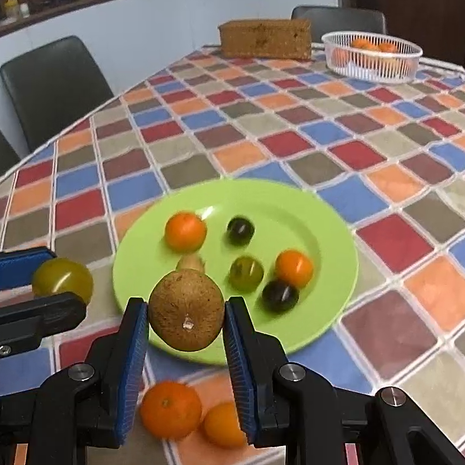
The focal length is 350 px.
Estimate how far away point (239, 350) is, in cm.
8.8
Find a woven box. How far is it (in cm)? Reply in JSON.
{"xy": [247, 37], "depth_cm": 85.6}
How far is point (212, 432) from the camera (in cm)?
18.3
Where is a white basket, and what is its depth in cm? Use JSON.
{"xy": [392, 67], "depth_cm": 63.5}
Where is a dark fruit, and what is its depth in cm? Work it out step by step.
Pixel: (278, 297)
Opposite edges: (262, 289), (295, 305)
Size in the image = √((295 − 262)² + (305 − 289)²) = 37 px
Real size ≈ 2.8 cm
Distance = focal length × real size / size in the image = 350 × 2.8 / 37 = 26.5 cm
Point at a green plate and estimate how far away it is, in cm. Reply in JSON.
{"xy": [287, 216], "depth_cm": 34.2}
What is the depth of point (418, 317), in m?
0.232
